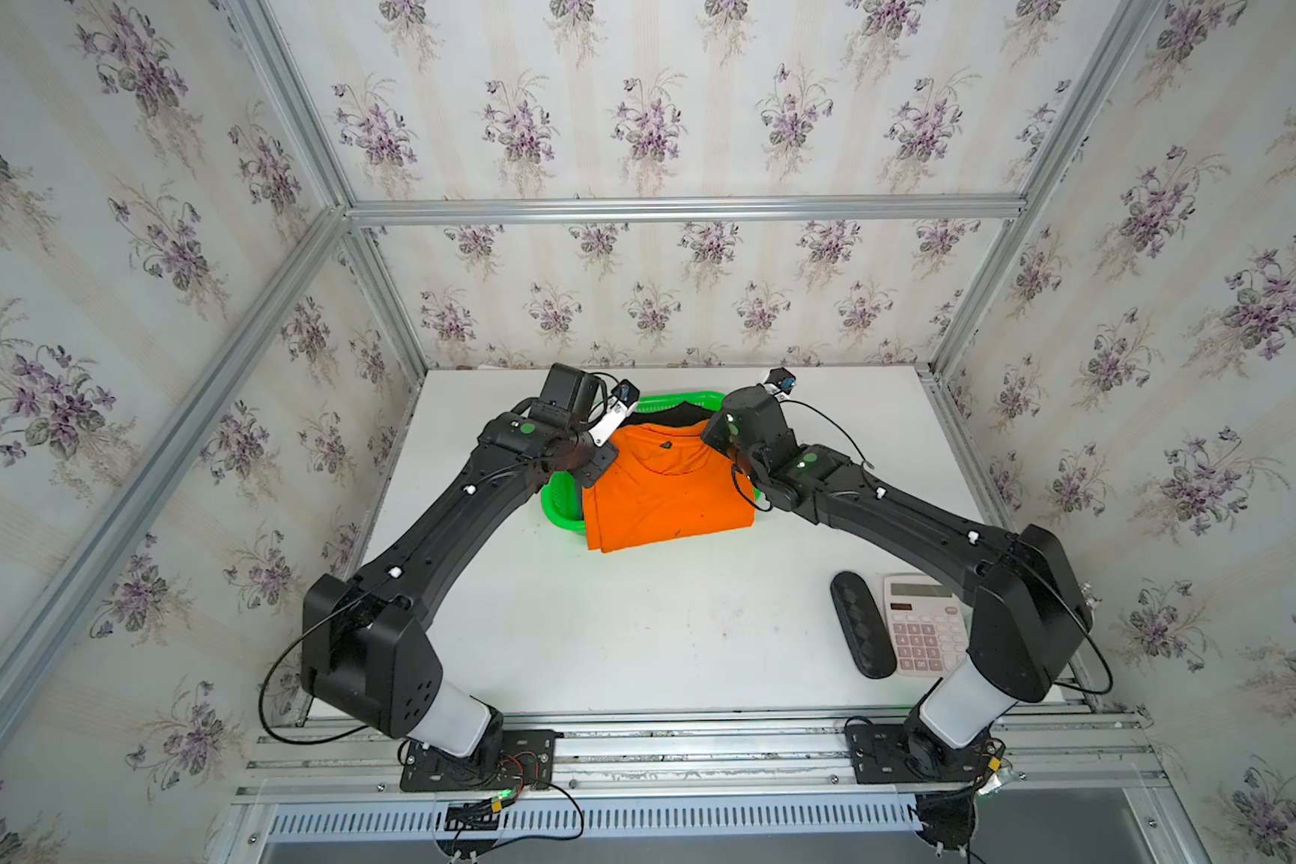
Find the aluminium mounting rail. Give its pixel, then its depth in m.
(1115, 749), 0.768 m
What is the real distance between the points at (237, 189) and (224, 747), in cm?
74.6
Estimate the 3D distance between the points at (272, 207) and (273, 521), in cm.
46.6
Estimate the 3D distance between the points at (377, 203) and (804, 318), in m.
0.852
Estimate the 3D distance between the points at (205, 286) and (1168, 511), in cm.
130.8
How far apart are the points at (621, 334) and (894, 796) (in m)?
0.931
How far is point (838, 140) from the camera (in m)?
0.915
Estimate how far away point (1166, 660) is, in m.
0.742
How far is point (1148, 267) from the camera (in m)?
0.774
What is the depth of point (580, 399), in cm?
64.7
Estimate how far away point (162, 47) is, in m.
0.630
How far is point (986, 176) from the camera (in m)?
0.953
